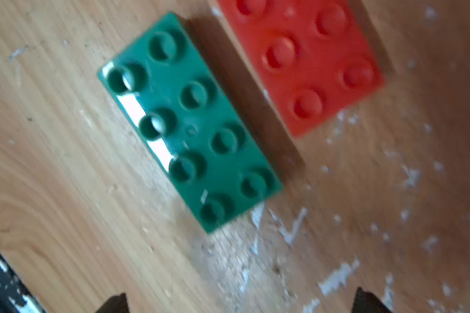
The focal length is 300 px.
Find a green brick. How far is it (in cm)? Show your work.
Position in the image: (163, 86)
Opposite edges: (134, 41), (243, 212)
Apparent size = sqrt((243 - 134)^2 + (212 - 41)^2) = 203 px
True size: about 6.2 cm
Depth = focal length * true size / apparent size = 300 * 6.2 / 203 = 9.2 cm
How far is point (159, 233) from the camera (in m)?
0.127
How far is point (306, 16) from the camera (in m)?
0.086
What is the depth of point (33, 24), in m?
0.112
